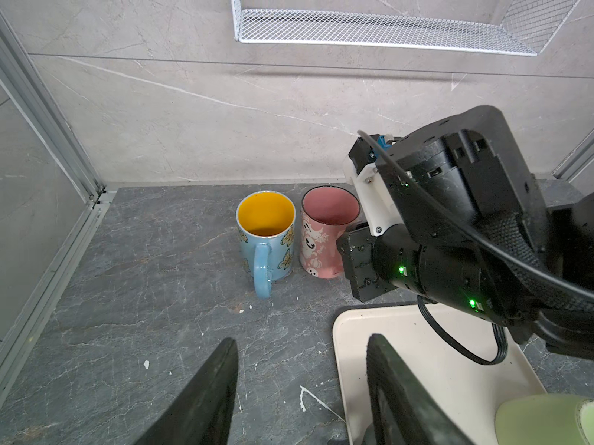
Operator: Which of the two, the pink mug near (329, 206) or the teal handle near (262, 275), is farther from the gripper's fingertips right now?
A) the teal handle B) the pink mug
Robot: B
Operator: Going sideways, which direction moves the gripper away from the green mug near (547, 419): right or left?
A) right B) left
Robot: B
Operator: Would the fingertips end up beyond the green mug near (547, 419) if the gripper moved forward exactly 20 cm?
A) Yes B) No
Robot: A
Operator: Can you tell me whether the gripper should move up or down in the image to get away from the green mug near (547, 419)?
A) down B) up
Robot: B
